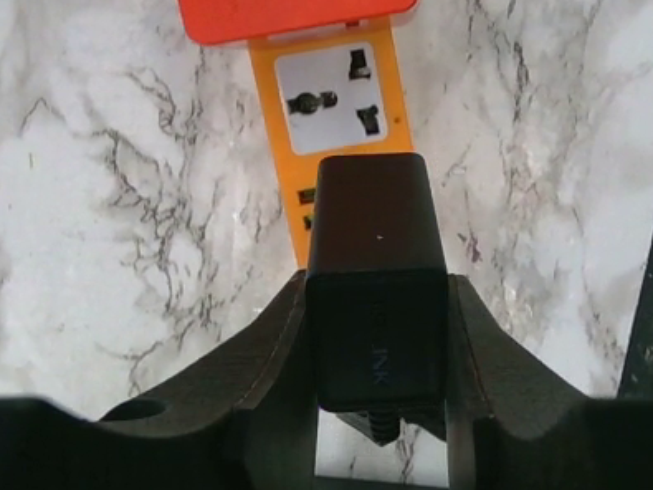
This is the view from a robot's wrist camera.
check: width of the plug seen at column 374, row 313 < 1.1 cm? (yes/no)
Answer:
No
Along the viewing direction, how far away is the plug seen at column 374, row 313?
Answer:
11.8 cm
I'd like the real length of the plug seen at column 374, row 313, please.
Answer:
5.7 cm
